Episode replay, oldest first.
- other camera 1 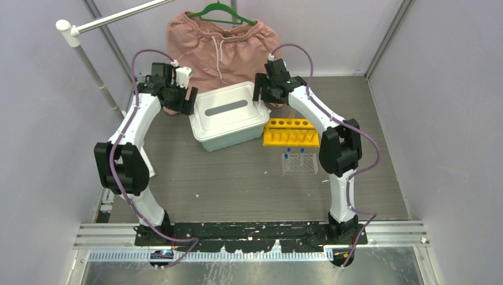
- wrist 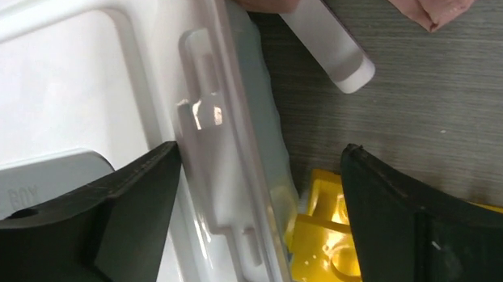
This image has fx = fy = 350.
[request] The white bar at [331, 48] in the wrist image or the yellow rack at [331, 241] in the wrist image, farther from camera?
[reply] The white bar.
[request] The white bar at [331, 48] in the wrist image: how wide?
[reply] 0.029 m.
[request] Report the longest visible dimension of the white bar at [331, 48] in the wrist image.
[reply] 0.074 m.
